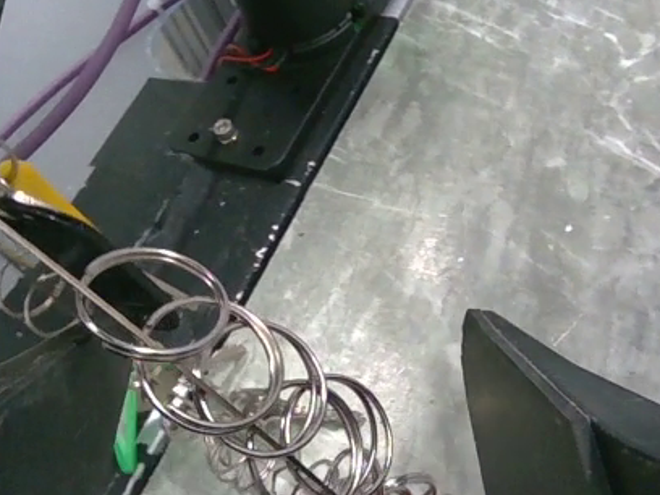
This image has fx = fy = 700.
What is the depth value of point (397, 16) in inches?
Answer:
14.9 in.
what is distance of point (384, 300) to the camera
(Unit: inches)
Answer:
11.3 in.
please estimate depth for point (301, 63)
(Unit: inches)
Answer:
14.3 in.
Is point (243, 63) or point (541, 389) the nearer one?
Answer:
Point (541, 389).
